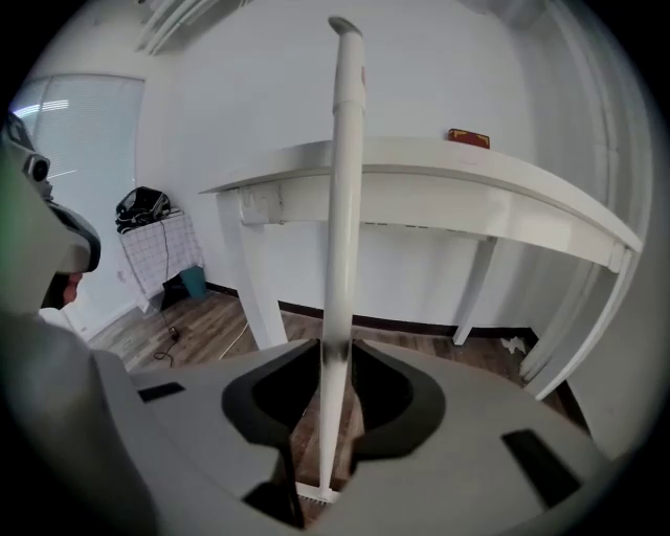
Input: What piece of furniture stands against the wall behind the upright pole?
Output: Table
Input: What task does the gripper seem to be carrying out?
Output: It seems to be holding or grasping a long white-handled tool upright in front of a table.
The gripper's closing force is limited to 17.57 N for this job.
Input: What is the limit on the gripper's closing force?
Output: 17.57 N
Input: How far away from the viewer does the handle seen at (340, 209) sit? No need to be exact. Answer in a sentence.
Output: The distance between the camera and the handle seen at (340, 209) comes out to 10 centimeters.
Input: How much more distant from the viewpoint is the spot at pixel (221, 245) than the spot at pixel (233, 350)? No need to be exact. Answer in a sentence.
Output: In this image, the spot at pixel (221, 245) is behind the spot at pixel (233, 350) by roughly 31 centimeters.
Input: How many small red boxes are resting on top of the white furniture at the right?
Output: One
